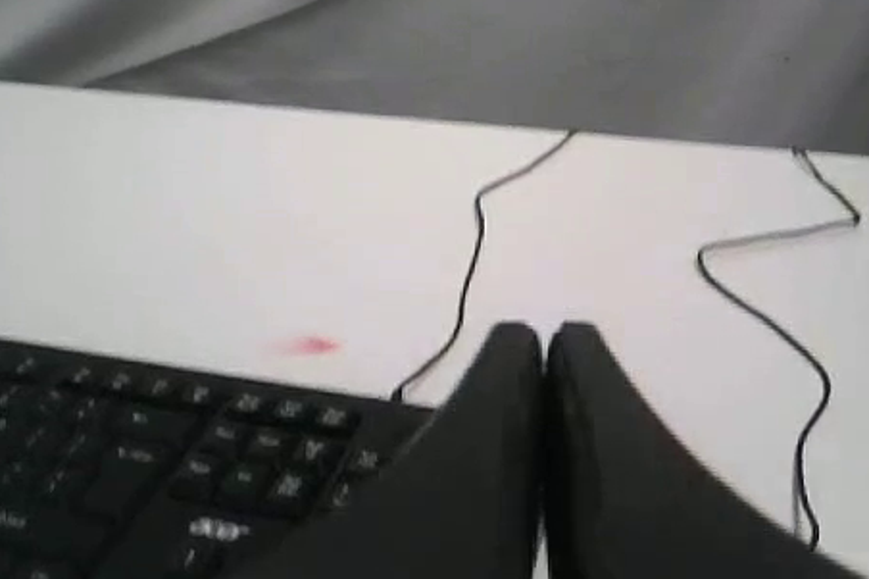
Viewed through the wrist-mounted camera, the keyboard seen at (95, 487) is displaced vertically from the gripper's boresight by 16 cm down.
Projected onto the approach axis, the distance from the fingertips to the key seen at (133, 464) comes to 20 cm.
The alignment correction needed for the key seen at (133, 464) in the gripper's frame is 15 cm to the left and 15 cm down.
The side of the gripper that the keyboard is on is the left.
